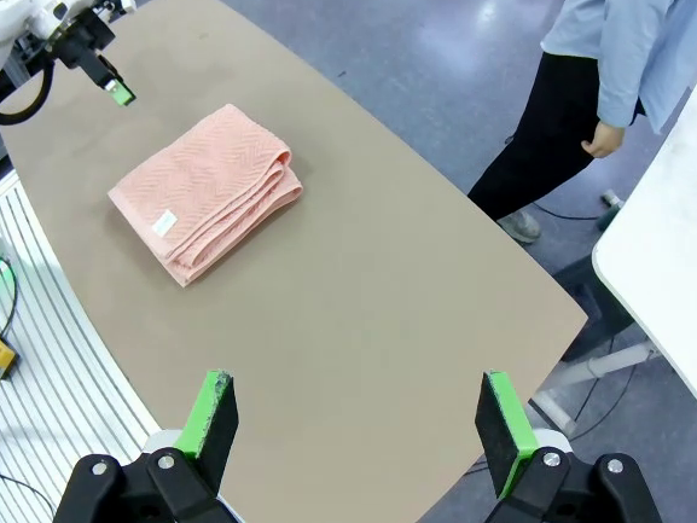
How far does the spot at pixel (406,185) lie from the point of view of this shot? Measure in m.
Approximately 0.719m

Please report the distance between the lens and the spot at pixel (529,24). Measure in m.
Approximately 2.267m

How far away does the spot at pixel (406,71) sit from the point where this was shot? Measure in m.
Approximately 1.998m

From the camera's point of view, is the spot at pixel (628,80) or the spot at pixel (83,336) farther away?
The spot at pixel (83,336)

